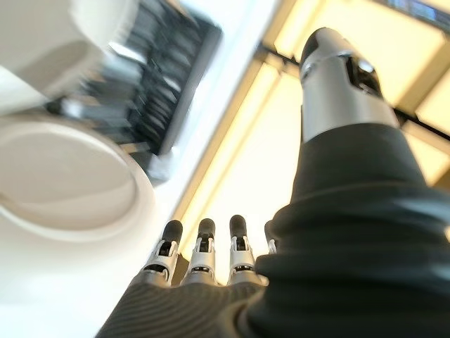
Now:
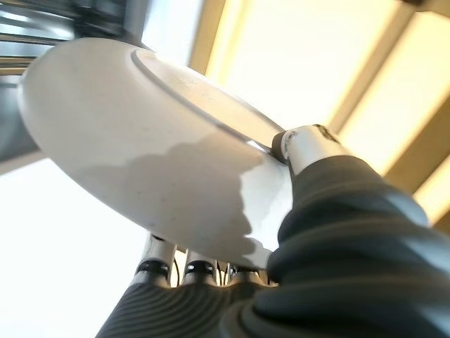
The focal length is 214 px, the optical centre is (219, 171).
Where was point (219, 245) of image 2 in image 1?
out of view
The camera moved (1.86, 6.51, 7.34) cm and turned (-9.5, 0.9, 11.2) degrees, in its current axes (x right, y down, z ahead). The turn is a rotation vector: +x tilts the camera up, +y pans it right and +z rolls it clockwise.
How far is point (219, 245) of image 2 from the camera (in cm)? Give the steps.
In image 1: out of view, so can't triangulate
Estimated depth ~ 8.5 cm
